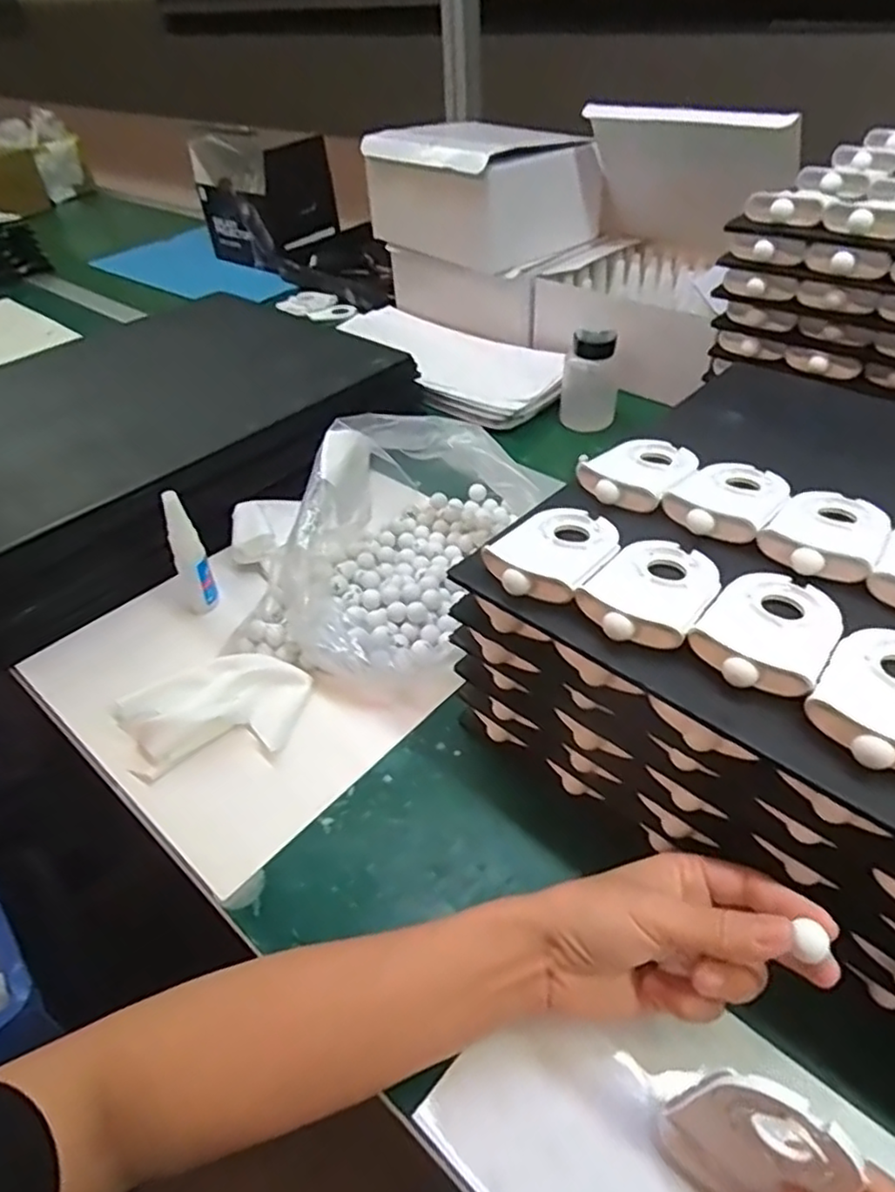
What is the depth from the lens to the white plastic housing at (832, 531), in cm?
39.0
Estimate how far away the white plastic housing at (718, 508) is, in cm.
42.2
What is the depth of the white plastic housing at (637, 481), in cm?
45.1
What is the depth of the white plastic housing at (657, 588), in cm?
36.2
